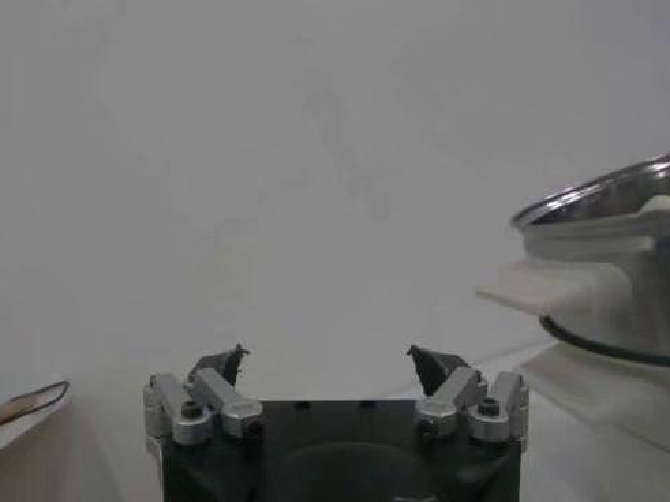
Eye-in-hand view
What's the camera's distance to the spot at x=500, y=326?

Approx. 656 mm.

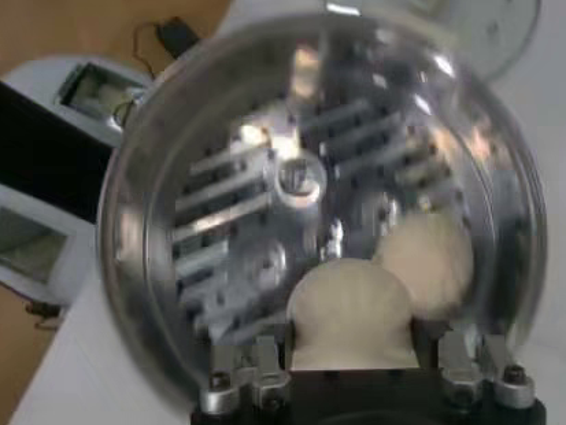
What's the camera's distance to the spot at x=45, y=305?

Approx. 1146 mm.

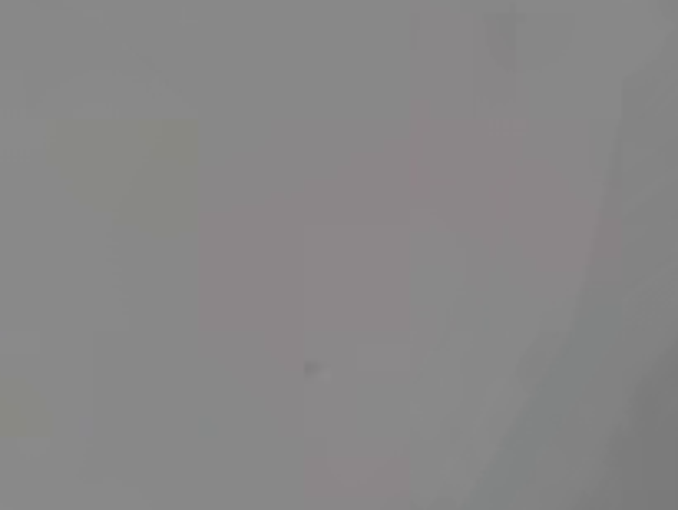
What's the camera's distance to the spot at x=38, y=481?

Approx. 522 mm.

